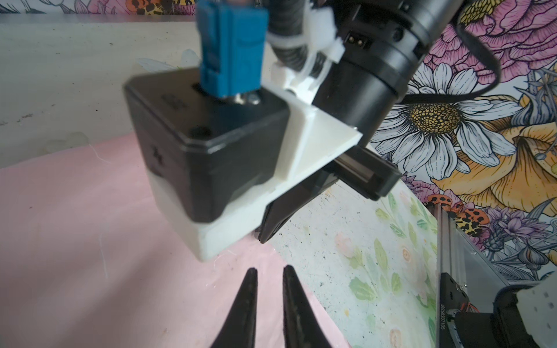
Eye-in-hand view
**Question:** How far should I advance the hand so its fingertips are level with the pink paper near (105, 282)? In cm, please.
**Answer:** 1.5

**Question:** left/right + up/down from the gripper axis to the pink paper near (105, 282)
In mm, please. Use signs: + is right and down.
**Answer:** [-97, 21]

